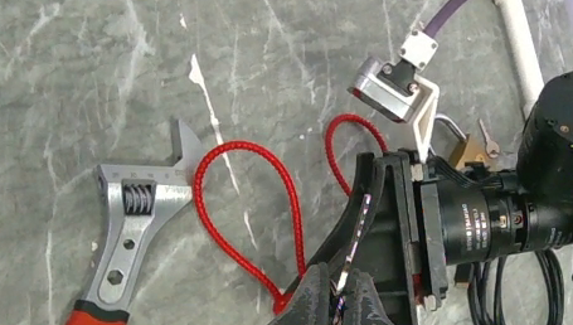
The spot at (477, 125) or the spot at (209, 100): which one is farther away from the camera?
[1] the spot at (209, 100) [2] the spot at (477, 125)

2

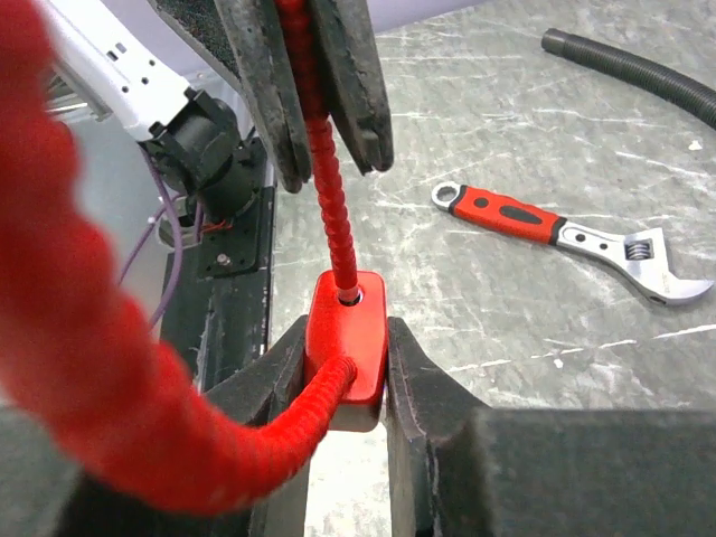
The spot at (279, 153) or the spot at (417, 46): which one is farther away from the camera?
[1] the spot at (417, 46) [2] the spot at (279, 153)

1

